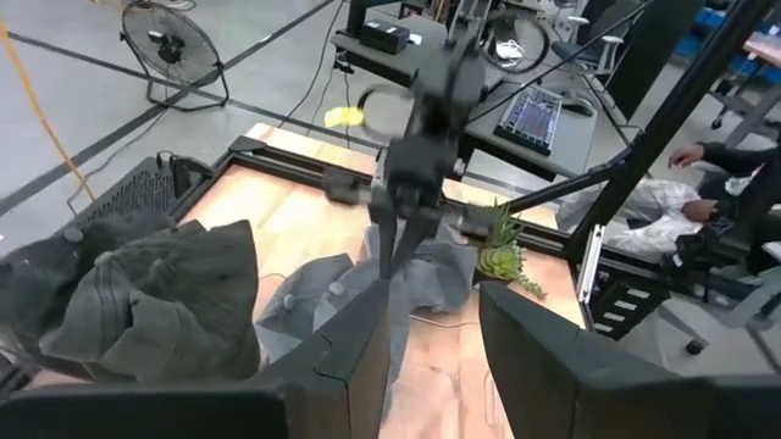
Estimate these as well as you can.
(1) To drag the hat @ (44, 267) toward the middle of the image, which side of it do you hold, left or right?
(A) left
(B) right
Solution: B
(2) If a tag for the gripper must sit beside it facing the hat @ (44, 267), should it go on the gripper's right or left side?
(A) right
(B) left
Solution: B
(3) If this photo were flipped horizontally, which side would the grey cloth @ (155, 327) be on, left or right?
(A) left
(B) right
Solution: B
